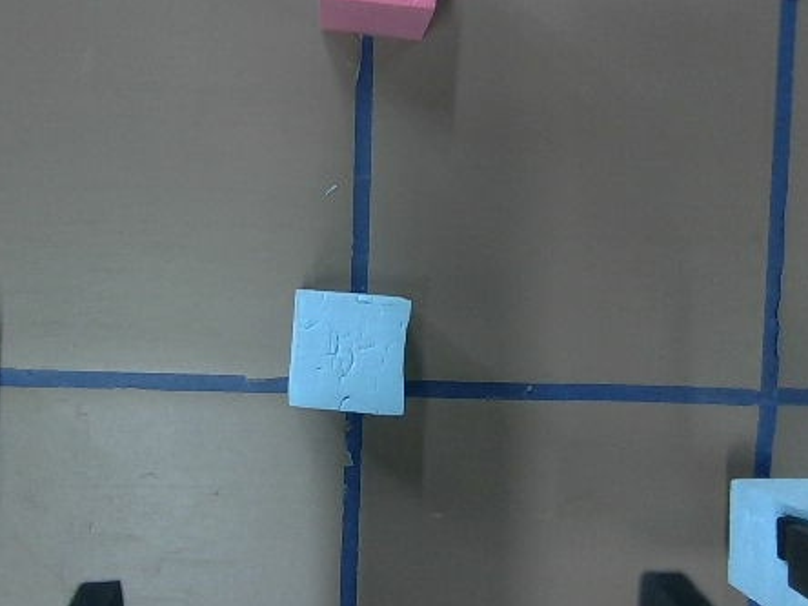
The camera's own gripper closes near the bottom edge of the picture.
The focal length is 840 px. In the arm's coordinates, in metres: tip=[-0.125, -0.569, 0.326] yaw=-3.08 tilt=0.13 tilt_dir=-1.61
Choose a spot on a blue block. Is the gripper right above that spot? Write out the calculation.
Blue block: at (348, 333)
Going straight down, the gripper lands at: (333, 414)
Gap right in the image ≈ 0.009 m
Gap up in the image ≈ 0.041 m
Image right, in the arm's axes = (cos(yaw), sin(yaw)) = (cos(-3.08), sin(-3.08)) = (-0.998, -0.062)
Image up, in the arm's axes = (-sin(yaw), cos(yaw)) = (0.062, -0.998)
Move = gap right × image right + gap up × image up = 0.009 × (-0.998, -0.062) + 0.041 × (0.062, -0.998) = (-0.006, -0.041) m
Target = tip + move = (-0.125, -0.569) + (-0.006, -0.041) = (-0.131, -0.610) m
Length of the move = √((-0.006)² + (-0.041)²) = 0.041 m
Lined up (within 0.02 m)? 0.041 ≥ 0.02, so no
